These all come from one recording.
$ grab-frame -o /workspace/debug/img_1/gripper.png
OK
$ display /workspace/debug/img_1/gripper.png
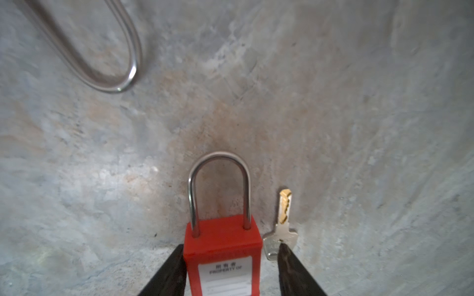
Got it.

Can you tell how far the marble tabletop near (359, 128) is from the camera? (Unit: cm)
9.1 cm
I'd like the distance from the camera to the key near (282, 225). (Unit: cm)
10.6 cm
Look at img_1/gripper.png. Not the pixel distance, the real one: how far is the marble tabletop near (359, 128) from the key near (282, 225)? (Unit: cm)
6.8 cm
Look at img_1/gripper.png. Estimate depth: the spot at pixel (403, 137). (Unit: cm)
9.7 cm
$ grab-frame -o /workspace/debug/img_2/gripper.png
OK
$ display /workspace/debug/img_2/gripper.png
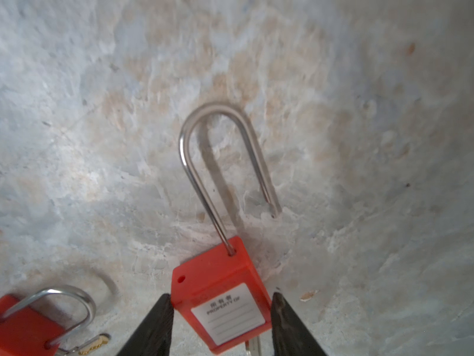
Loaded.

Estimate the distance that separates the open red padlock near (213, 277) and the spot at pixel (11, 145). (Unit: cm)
9.5 cm
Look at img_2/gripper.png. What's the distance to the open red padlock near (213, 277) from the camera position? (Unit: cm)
8.6 cm
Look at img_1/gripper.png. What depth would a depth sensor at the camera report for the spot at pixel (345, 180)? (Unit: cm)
10.2 cm
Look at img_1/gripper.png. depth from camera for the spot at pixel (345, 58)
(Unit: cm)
7.6 cm
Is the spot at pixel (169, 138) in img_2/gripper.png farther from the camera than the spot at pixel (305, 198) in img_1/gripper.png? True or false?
False
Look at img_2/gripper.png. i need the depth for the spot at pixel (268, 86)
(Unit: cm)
7.9 cm
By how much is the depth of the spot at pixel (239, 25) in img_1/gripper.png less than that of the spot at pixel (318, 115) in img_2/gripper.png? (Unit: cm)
2.2 cm
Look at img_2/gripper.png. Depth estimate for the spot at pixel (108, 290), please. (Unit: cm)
10.0 cm
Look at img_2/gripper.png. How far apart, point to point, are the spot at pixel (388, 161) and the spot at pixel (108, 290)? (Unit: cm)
15.6 cm
